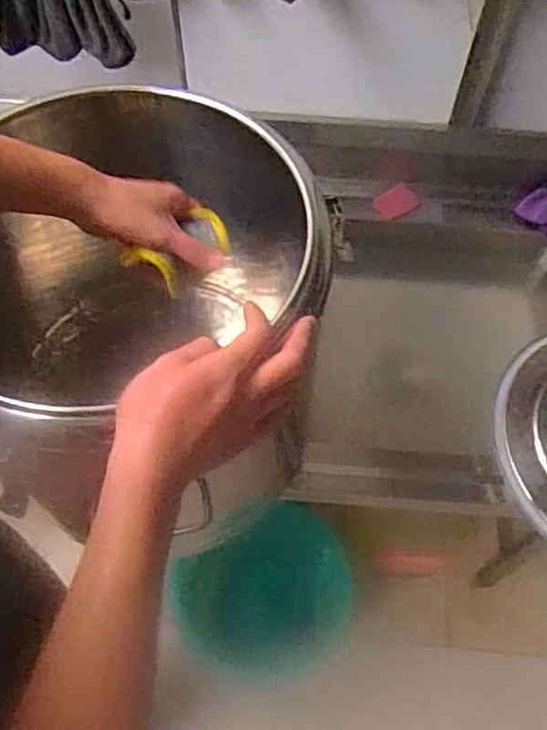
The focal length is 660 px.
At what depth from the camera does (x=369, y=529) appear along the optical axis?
1352 mm

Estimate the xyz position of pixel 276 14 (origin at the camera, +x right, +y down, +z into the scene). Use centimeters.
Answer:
(0.5, -47.9, 87.1)

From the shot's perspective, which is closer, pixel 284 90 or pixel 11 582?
pixel 11 582

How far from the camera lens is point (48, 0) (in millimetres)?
827

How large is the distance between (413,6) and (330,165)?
0.963 feet

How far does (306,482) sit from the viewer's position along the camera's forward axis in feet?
2.894

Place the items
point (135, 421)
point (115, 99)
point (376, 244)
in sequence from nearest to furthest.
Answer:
1. point (135, 421)
2. point (115, 99)
3. point (376, 244)

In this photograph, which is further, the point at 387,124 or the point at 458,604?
the point at 458,604

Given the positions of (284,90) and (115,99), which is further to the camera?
(284,90)

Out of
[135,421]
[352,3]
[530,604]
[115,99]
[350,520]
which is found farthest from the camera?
[530,604]

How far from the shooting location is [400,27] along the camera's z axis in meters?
0.868

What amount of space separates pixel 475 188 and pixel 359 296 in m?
0.269

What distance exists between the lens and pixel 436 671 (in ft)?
4.977

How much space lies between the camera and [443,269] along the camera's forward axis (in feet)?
3.786

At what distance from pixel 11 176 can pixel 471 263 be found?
0.822 metres

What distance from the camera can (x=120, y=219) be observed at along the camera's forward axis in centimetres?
58.2

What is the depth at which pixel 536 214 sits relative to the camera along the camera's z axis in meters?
1.087

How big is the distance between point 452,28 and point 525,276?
17.45 inches

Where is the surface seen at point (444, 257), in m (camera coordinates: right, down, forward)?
(0.303, -0.191, 1.148)

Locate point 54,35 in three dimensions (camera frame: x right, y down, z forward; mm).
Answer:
(-295, -445, 869)

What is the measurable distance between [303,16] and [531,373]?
581mm

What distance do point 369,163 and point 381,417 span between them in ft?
1.373

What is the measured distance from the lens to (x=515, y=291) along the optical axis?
1.130 metres
